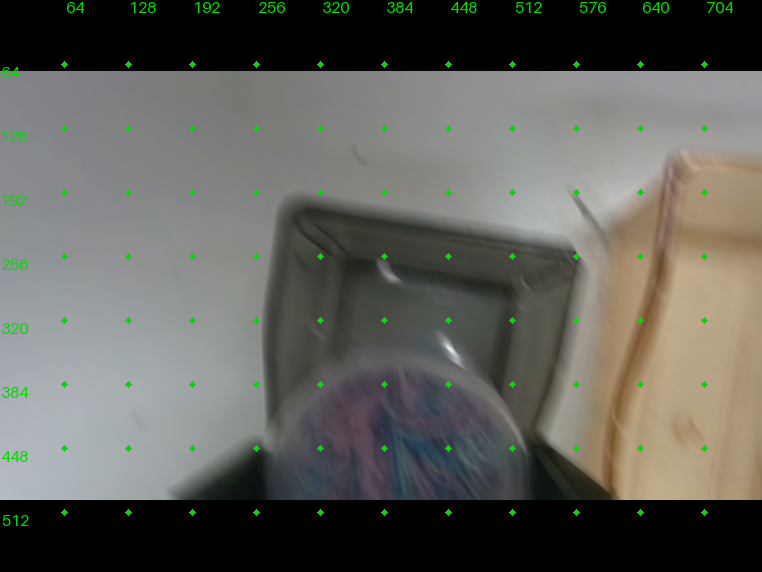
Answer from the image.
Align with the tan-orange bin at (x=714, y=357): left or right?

From what I can see, right.

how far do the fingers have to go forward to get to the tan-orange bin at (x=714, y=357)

Roughly 6.8 centimetres ahead of the tips.

